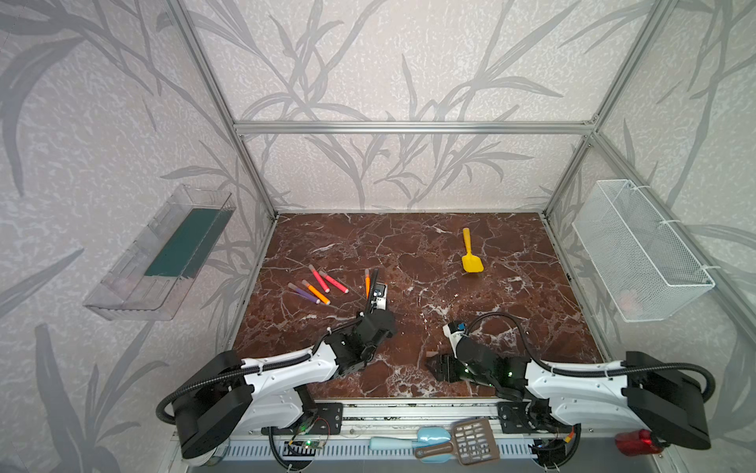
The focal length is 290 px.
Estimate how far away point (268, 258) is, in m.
1.09
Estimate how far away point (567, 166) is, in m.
1.10
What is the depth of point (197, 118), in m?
0.82
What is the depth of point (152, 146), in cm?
67.5
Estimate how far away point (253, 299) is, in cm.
98.1
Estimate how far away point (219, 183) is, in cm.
93.1
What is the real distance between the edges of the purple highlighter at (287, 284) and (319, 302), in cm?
13.5
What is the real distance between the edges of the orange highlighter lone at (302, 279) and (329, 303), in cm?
13.6
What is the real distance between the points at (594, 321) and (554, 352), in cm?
23.6
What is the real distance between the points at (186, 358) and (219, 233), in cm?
36.0
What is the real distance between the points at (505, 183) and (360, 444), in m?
1.02
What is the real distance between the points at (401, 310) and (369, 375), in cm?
22.0
